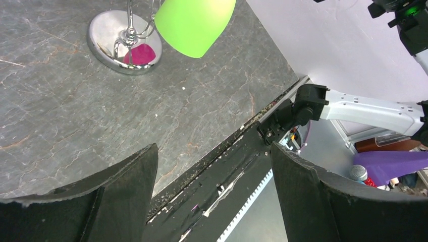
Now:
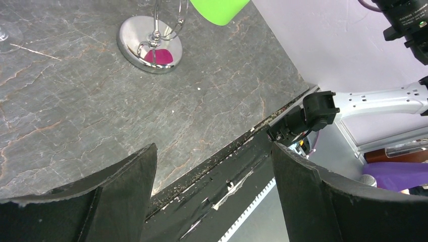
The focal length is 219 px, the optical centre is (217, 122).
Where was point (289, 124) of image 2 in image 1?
[279, 120]
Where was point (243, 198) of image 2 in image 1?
[234, 201]
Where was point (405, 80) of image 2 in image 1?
[395, 69]
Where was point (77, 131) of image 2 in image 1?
[49, 146]
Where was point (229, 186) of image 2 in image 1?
[220, 190]
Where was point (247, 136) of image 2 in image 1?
[236, 135]
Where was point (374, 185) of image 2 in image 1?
[365, 175]
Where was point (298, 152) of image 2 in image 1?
[290, 147]
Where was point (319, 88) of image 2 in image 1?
[309, 79]
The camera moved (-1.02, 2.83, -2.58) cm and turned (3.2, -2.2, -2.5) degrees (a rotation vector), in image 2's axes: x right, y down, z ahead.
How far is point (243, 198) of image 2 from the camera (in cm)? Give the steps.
Same point in image 1: (234, 201)
Lens distortion: small
Without the rotation = (234, 201) rotated by (-3.2, 2.2, 2.5) degrees = (239, 216)
Disparity in y = 216 − 198 = 18 px
Pixels from centre = 216 − 122 = 94 px
Depth = (focal length × move down − pixels from centre × move ahead) / disparity = (219 × 2.83 − 94 × (-2.58)) / 18 = (619.77 − (-242.52)) / 18 = 862.29 / 18 = 47.9 cm
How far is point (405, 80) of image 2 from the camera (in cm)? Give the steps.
Same point in image 1: (395, 69)
Lens distortion: small
Without the rotation = (395, 69) rotated by (-3.2, 2.2, 2.5) degrees = (409, 88)
Disparity in y = 88 − 80 = 8 px, too small to triangulate
Depth ≈ 67.4 cm
